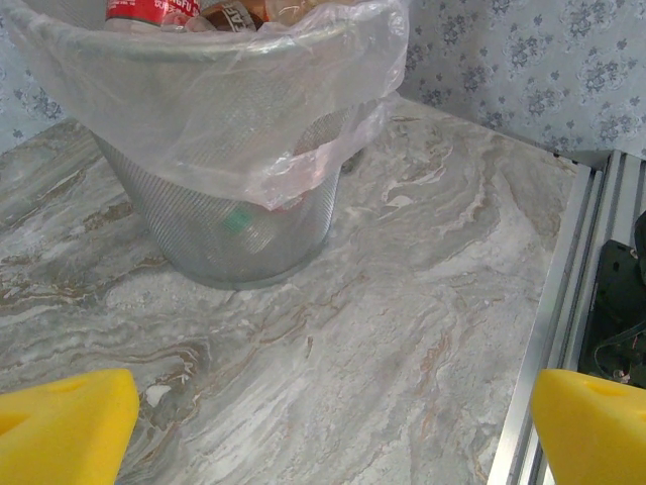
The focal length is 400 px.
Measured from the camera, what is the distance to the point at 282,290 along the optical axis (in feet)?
1.44

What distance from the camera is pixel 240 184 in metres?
0.28

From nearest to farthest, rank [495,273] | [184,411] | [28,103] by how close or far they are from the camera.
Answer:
[184,411] → [495,273] → [28,103]

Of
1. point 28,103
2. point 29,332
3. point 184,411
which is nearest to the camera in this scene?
point 184,411

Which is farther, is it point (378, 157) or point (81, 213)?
point (378, 157)

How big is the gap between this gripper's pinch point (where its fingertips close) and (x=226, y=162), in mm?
201

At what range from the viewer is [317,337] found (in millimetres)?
408

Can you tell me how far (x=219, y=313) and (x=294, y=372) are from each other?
10.1cm

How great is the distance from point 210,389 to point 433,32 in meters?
0.64

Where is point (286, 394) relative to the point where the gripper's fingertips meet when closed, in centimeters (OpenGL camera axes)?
(-4.1, -10.7, -27.8)

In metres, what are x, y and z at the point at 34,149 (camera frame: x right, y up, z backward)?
(-0.410, 0.132, -0.548)

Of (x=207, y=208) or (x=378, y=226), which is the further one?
(x=378, y=226)

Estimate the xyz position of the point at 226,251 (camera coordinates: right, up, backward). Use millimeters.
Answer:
(-94, -7, -368)

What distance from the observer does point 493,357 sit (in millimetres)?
407

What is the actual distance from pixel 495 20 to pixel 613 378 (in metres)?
0.52

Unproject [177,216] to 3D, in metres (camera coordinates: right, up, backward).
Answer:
(-0.127, 0.022, -0.334)

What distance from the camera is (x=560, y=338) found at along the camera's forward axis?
42.7 cm

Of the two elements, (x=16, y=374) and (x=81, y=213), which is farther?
(x=81, y=213)

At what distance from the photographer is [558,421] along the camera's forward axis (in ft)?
0.27

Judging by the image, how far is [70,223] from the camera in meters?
0.47

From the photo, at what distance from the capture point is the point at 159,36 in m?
0.20

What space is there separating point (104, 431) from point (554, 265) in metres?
0.52

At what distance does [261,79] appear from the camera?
0.714 ft

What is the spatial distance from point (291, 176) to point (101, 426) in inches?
9.11

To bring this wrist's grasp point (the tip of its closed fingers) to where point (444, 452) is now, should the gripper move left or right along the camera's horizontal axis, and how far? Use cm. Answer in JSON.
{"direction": "right", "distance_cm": 10.3}

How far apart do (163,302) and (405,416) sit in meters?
0.27

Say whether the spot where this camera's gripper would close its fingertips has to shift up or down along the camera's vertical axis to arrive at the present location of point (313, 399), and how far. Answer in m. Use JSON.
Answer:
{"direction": "down", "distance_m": 0.111}
